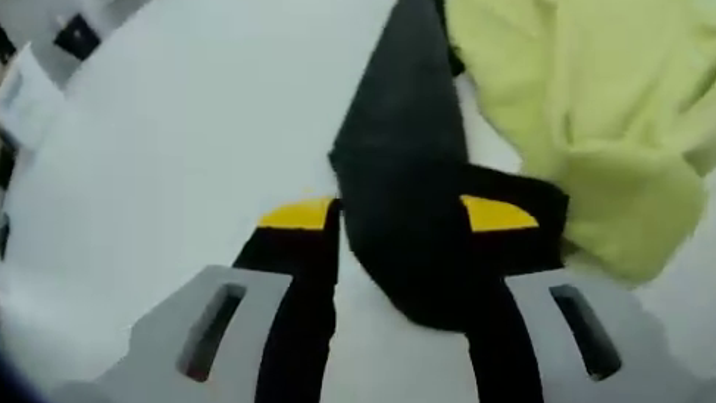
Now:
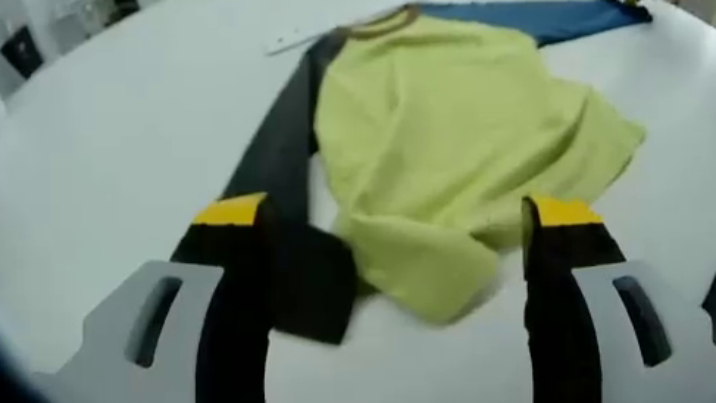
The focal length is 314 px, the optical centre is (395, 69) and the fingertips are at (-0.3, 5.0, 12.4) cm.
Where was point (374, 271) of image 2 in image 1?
[580, 220]
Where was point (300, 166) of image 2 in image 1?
[447, 91]
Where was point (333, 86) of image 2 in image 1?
out of view
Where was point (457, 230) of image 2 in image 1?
[669, 151]
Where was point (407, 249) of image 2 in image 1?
[630, 181]
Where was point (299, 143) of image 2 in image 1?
[437, 62]
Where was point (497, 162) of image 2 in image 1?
[670, 74]
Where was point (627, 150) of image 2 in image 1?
out of view
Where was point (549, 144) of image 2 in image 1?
out of view
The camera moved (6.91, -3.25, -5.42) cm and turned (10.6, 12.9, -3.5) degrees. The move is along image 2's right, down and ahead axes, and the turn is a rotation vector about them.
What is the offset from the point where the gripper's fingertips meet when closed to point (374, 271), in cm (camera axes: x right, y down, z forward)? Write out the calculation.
In image 1: (580, 220)
Lens distortion: too large to triangulate
Estimated depth ≈ 17.0 cm
Right of the camera ≈ -1.4 cm
Down from the camera ≈ 12.9 cm
Offset = (right, down, depth) - fingertips = (-1.4, 12.9, 17.0) - (-0.3, 5.0, 12.4) = (-1.1, 7.9, 4.6) cm
Between the fingers? no
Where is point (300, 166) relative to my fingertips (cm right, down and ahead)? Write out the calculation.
In image 1: (447, 91)
Lens distortion: too large to triangulate
Estimated depth ≈ 25.7 cm
Right of the camera ≈ -8.3 cm
Down from the camera ≈ 8.5 cm
Offset = (right, down, depth) - fingertips = (-8.3, 8.5, 25.7) - (-0.3, 5.0, 12.4) = (-8.0, 3.5, 13.3) cm
Between the fingers? no
